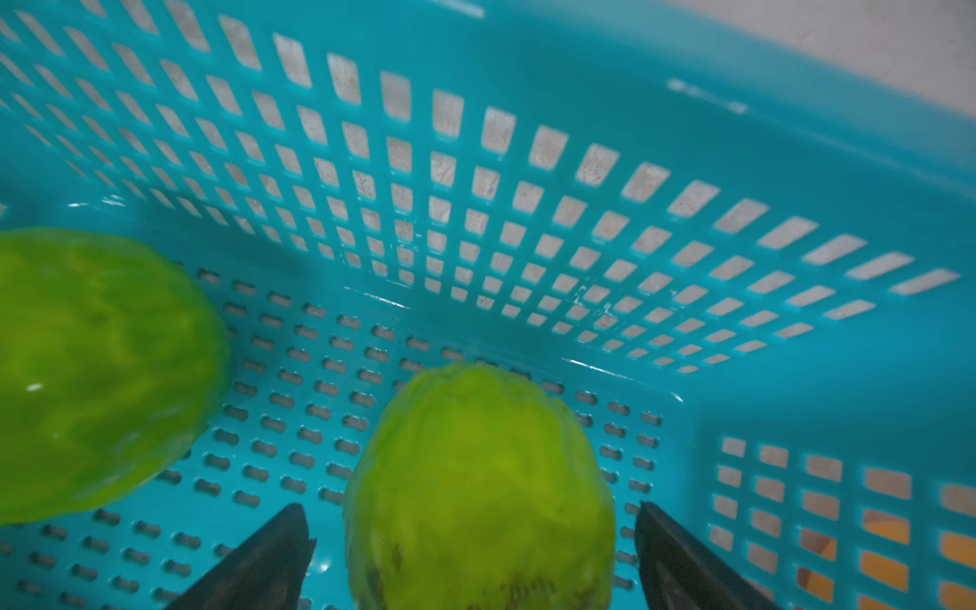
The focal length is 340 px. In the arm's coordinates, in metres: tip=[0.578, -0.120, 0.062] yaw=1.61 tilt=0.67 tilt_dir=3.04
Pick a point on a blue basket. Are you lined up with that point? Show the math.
Blue basket: at (679, 230)
Going straight down, the gripper lands at: (474, 513)
Offset right in the image ≈ 0.045 m
Offset up in the image ≈ 0.066 m
Image right, in the arm's axes = (cos(yaw), sin(yaw)) = (cos(1.61), sin(1.61)) = (-0.039, 0.999)
Image up, in the arm's axes = (-sin(yaw), cos(yaw)) = (-0.999, -0.039)
Move = offset right * image right + offset up * image up = 0.045 * (-0.039, 0.999) + 0.066 * (-0.999, -0.039) = (-0.068, 0.042) m
New position = tip + move = (0.578, -0.120) + (-0.068, 0.042) = (0.510, -0.078) m
Length of the move = sqrt((-0.068)^2 + 0.042^2) = 0.080 m
Lined up (within 0.02 m)? 0.080 >= 0.02, so no
